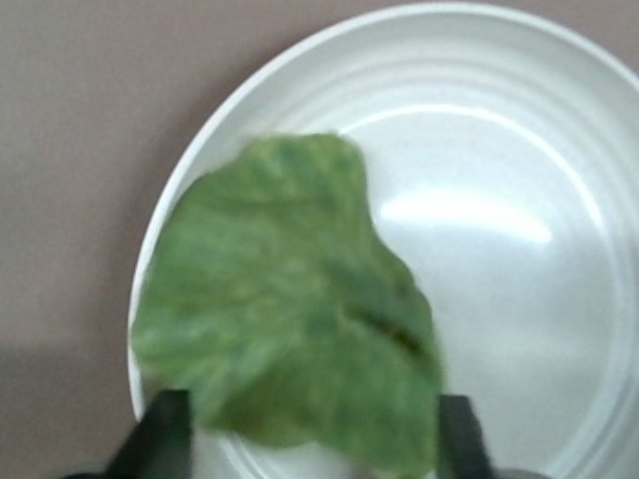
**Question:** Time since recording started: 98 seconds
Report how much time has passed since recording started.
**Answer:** 98 seconds have passed since recording started.

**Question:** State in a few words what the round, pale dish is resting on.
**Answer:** A plain brownish surface

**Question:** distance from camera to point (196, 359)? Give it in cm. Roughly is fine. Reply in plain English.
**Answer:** Around 19cm.

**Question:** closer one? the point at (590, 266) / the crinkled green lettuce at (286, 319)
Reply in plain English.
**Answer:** The crinkled green lettuce is closer to the camera.

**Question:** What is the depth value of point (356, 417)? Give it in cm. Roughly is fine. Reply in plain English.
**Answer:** The camera is 20cm from point (356, 417).

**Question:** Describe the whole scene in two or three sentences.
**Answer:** A crinkled green leaf that looks like lettuce is seen from above, over a round, pale plate on a plain brownish surface. Dark gripper fingers show at the bottom edge, on either side of the leaf. Light reflects brightly off the plate, and the picture is a little blurry.

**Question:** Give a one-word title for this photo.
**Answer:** Lettuce

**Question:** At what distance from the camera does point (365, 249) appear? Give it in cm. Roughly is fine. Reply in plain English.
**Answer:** Maybe 20cm.

